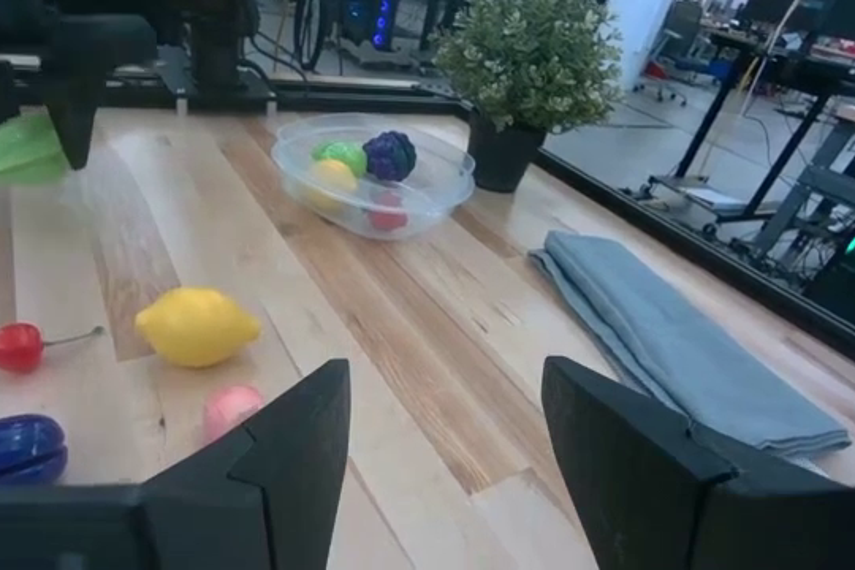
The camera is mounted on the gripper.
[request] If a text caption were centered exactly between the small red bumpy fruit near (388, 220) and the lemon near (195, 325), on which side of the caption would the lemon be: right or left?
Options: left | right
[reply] left
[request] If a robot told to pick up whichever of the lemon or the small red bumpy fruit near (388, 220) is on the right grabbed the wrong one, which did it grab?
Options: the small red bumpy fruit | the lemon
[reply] the lemon
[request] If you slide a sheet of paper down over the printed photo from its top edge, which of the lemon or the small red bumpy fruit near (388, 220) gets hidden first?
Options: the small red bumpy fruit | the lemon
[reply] the small red bumpy fruit
